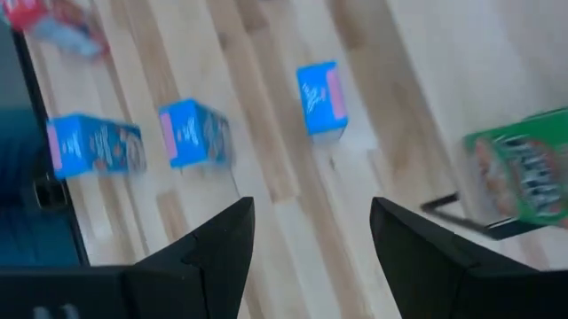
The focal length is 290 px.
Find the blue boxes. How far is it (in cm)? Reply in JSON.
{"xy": [319, 98], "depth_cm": 30.6}
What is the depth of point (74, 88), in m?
0.477
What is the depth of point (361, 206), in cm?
41.4
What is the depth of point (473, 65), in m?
0.262
